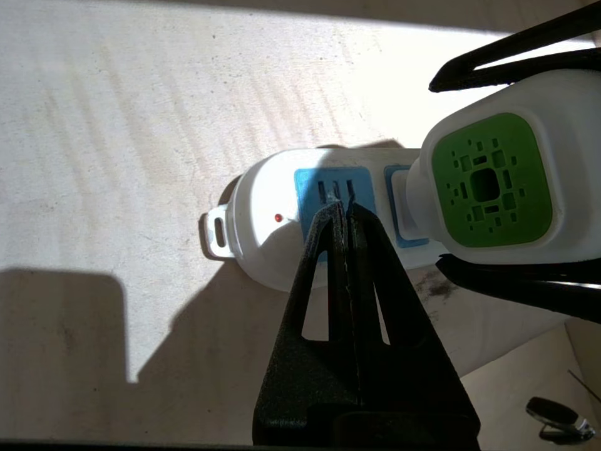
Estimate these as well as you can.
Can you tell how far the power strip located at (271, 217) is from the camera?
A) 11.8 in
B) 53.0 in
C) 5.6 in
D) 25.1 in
C
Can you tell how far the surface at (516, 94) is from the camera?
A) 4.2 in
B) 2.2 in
A
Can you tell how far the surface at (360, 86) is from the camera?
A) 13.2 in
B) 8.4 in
B
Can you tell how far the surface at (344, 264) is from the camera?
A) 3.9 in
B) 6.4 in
A
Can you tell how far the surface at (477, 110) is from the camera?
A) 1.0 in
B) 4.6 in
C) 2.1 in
B
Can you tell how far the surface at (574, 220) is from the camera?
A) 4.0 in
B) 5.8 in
A
